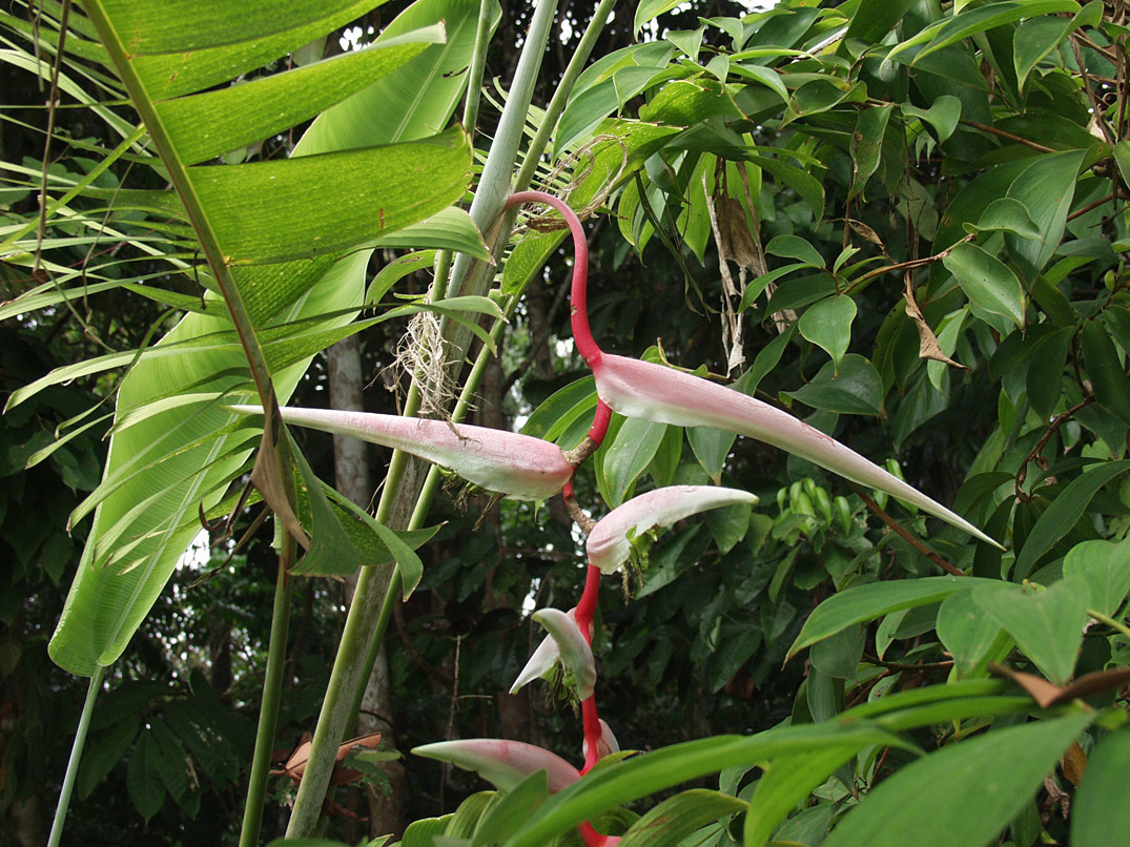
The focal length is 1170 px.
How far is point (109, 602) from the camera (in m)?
0.756
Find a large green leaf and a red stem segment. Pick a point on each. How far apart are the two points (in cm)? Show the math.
Large green leaf: at (877, 603), depth ≈ 49.8 cm
Red stem segment: at (578, 270), depth ≈ 58.0 cm
Difference in the image plane ≈ 19.7 cm
Depth difference = 58.0 - 49.8 = 8.2 cm
Total distance = √(difference in the image plane² + depth difference²) = √(19.7² + 8.2²) = 21.3 cm
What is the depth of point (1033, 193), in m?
0.743
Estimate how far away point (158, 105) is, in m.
0.513
